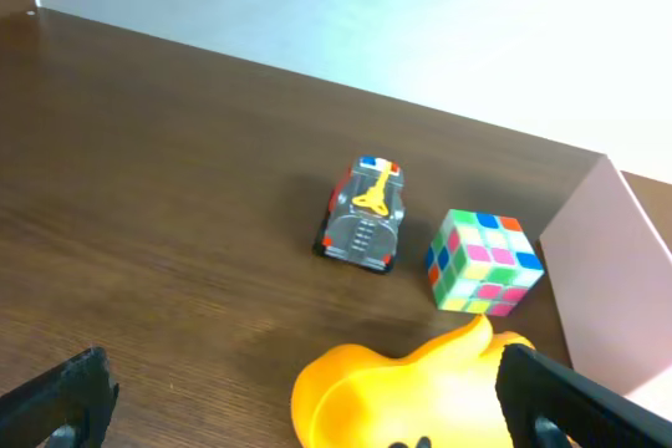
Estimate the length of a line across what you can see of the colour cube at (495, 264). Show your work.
Physical size ~ 8.6 cm
Endpoints: (426, 256), (543, 271)
Apparent size = sqrt((543 - 426)**2 + (271 - 256)**2) = 118 px
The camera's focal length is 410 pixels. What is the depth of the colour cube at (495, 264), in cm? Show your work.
Distance from the camera = focal length * physical size / apparent size = 410 * 8.6 / 118 = 29.9 cm
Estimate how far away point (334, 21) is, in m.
0.56
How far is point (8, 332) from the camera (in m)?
0.24
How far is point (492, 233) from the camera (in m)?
0.30
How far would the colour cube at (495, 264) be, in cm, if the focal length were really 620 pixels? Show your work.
Distance from the camera = focal length * physical size / apparent size = 620 * 8.6 / 118 = 45.2 cm
